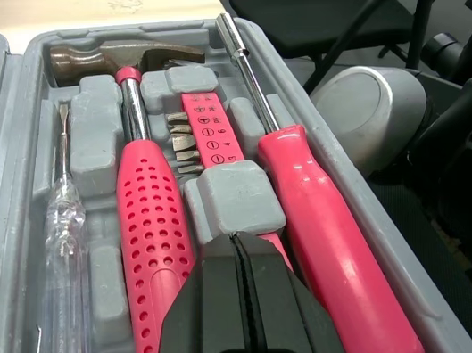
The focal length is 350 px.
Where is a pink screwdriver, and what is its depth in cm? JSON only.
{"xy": [322, 241], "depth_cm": 10.2}
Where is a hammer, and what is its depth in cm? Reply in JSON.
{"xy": [113, 61], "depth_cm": 16.8}
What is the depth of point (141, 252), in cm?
10.0
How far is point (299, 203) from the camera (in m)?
0.111
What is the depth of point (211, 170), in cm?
11.7
